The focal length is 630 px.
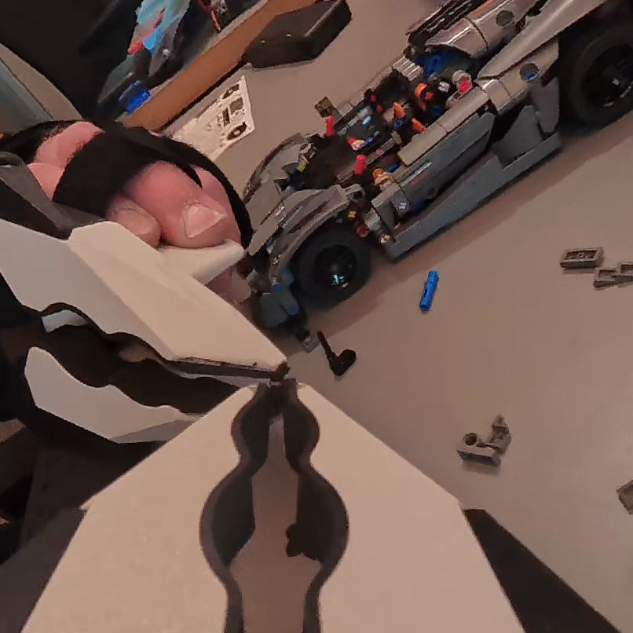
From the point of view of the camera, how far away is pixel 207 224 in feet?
0.656

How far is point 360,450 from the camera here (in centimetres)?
10.6

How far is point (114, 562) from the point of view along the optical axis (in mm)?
78

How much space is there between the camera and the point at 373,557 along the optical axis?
0.268 feet

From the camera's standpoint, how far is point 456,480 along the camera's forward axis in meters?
0.253

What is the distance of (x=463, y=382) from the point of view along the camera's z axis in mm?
288

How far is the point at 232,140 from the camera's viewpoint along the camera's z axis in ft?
2.191
